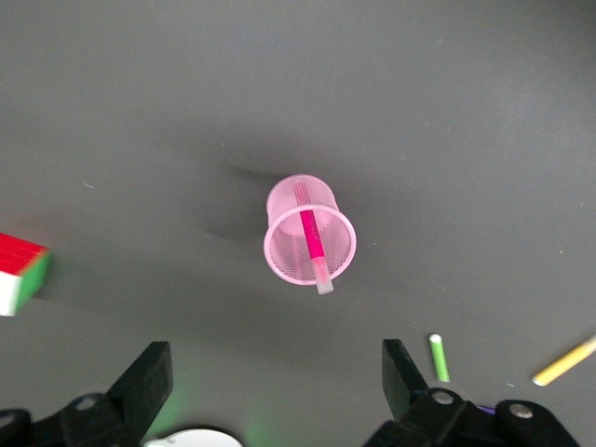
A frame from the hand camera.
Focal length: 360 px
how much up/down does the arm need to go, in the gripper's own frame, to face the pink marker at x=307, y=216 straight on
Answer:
5.7 centimetres up
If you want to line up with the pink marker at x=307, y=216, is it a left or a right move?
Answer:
right
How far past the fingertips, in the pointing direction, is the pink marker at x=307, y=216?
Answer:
18.7 centimetres
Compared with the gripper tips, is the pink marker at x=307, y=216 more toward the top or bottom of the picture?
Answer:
top
